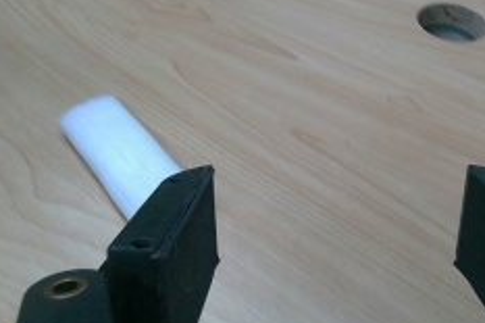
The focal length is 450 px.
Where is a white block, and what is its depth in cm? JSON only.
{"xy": [115, 155], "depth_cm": 21.0}
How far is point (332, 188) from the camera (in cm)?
21.7
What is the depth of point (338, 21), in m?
0.308
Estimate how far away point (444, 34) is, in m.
0.306
